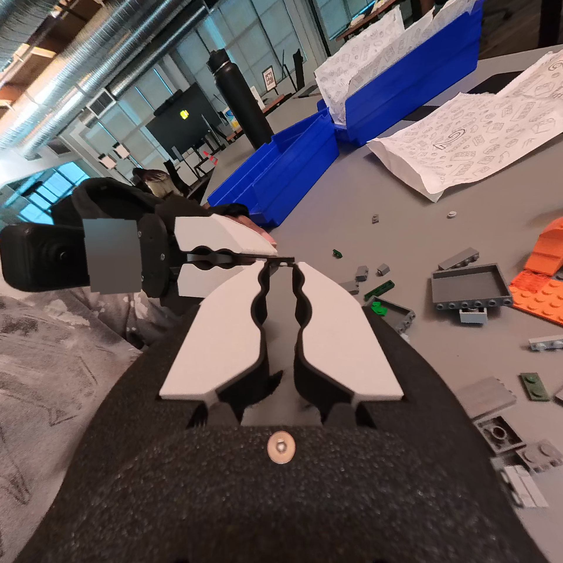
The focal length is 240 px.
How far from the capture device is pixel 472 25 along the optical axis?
0.439 meters

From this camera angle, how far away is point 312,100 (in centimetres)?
106.1

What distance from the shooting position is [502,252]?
21.2cm

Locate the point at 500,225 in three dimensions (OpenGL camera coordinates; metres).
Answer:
(0.213, 0.055, -0.230)

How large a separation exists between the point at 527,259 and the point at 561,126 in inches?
7.08

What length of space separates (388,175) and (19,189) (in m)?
6.834

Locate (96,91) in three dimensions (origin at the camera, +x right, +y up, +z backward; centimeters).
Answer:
(-339.7, 348.3, -433.3)

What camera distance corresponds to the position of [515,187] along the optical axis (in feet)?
0.817

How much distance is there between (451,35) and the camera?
1.448ft

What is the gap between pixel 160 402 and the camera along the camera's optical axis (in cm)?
6.2

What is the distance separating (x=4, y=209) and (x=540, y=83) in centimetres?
681.2

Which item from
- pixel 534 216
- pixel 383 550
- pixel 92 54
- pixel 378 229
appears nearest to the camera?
pixel 383 550

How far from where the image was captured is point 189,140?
4863 mm

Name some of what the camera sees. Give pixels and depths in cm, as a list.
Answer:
- paper bag (475, 134): 33.1 cm
- grey table (350, 213): 38.6 cm

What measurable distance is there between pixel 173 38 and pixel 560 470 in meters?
6.988

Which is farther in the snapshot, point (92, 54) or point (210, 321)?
point (92, 54)

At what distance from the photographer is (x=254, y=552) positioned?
0.122ft

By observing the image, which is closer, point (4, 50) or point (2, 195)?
point (4, 50)
